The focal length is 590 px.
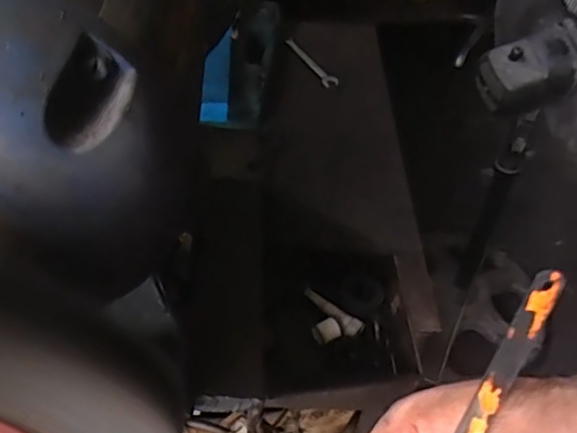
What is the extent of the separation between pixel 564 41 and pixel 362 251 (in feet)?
2.525

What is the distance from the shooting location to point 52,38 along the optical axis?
6.33 inches

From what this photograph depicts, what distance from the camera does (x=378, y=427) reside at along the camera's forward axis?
227 millimetres

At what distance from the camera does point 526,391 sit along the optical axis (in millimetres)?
213

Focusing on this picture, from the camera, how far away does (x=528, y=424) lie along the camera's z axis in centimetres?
19.8

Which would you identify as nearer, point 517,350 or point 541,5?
point 517,350

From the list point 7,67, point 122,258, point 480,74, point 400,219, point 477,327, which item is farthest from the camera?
point 477,327

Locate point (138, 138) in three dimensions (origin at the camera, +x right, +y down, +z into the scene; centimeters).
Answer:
(-4.5, -2.3, 17.8)

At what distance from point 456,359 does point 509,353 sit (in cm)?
145.3

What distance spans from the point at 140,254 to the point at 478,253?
5.659ft

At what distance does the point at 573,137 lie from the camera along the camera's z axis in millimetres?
1157

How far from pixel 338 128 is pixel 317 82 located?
5.52 inches

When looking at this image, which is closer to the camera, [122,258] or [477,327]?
[122,258]

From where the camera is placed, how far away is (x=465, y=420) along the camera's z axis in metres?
0.209

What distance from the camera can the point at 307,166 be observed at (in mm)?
778

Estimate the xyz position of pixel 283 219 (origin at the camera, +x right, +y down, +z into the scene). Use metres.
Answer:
(-0.003, 0.002, 0.400)

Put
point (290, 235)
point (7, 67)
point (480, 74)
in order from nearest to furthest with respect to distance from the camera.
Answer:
point (7, 67) < point (290, 235) < point (480, 74)

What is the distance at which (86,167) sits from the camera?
16.8 cm

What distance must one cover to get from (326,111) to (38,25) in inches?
28.59

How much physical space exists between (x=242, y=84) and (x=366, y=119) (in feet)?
0.611

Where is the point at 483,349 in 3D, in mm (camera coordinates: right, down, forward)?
(526, 358, 1577)

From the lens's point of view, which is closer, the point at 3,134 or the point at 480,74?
the point at 3,134

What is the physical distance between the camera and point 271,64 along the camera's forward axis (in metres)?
0.914
